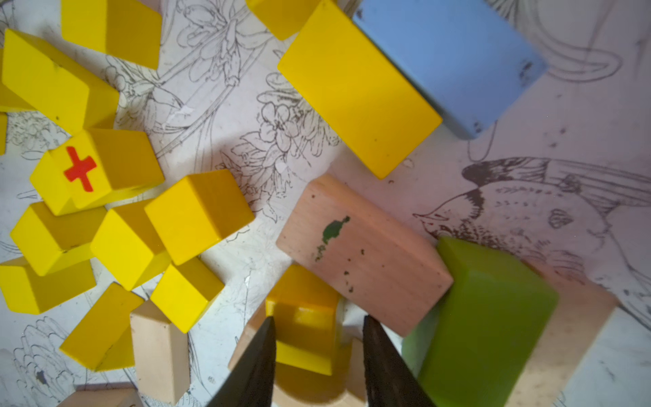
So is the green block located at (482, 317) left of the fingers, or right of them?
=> right
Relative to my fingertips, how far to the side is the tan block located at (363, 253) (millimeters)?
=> 15 right
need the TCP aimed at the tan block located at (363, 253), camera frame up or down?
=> up
